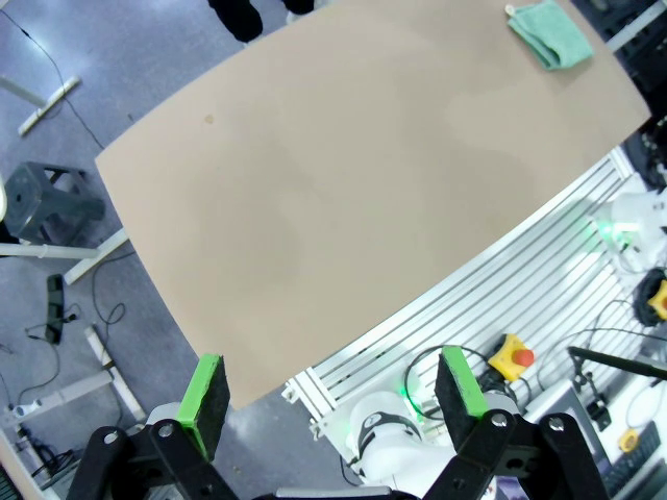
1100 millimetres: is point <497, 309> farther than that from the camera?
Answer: no
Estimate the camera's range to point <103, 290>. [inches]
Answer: Its depth is about 61.9 inches.
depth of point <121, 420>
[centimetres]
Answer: The camera is 153.5 centimetres from point <121, 420>.
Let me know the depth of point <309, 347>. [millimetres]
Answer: Close to 658 millimetres.
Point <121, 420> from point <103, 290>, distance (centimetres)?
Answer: roughly 64.6 centimetres
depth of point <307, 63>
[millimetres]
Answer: Maybe 678 millimetres.
